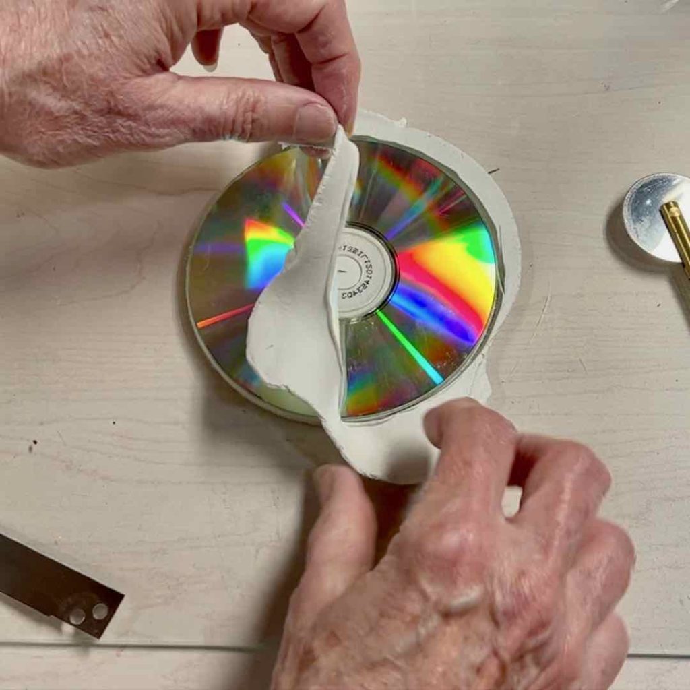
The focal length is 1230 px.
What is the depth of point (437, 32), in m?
0.527
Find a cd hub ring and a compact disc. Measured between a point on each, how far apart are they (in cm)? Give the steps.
Cd hub ring: at (363, 272), depth ≈ 48.1 cm
Compact disc: at (377, 273), depth ≈ 48.2 cm
Offset across the image ≈ 0.5 cm
Depth offset = 48.2 - 48.1 = 0.1 cm
Distance = √(offset across the image² + depth offset²) = √(0.5² + 0.1²) = 0.5 cm
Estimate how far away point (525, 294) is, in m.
0.481
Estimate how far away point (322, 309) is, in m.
0.443
